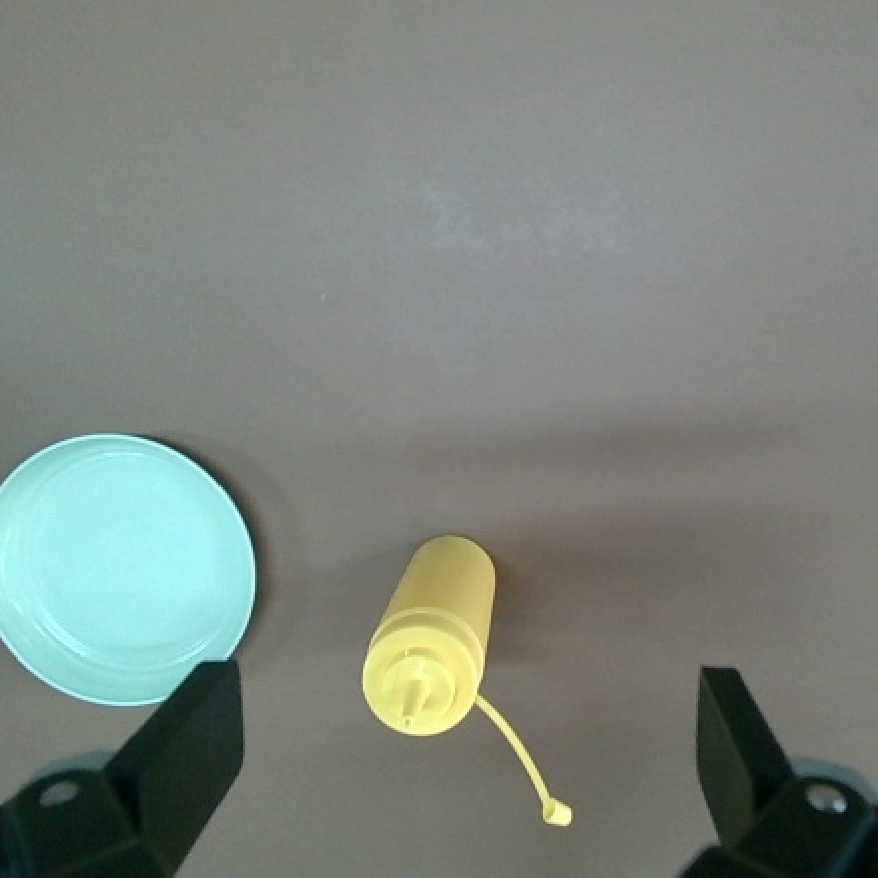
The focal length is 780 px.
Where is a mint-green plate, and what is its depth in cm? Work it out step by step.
Location: (115, 546)
Endpoints: (2, 640), (225, 493)
Span in pixels = sqrt((225 - 2)^2 + (640 - 493)^2) = 267 px
True span: about 19.7 cm
Distance from the camera = focal length * true span / span in pixels = 780 * 19.7 / 267 = 57.6 cm
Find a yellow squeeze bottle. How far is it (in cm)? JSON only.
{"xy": [427, 652], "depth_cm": 40.0}
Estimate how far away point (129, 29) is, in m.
0.527
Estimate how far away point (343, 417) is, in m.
0.556
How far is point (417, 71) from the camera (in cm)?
52.7
